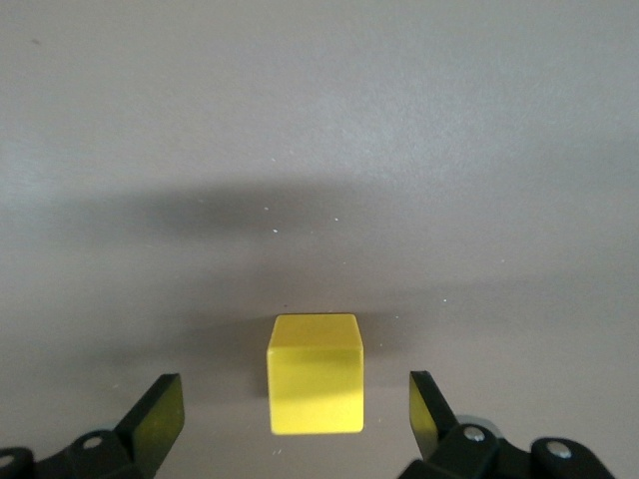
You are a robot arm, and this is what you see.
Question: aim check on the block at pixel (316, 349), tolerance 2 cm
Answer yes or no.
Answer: Yes.

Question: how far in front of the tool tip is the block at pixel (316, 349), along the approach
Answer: About 39 mm along the axis.

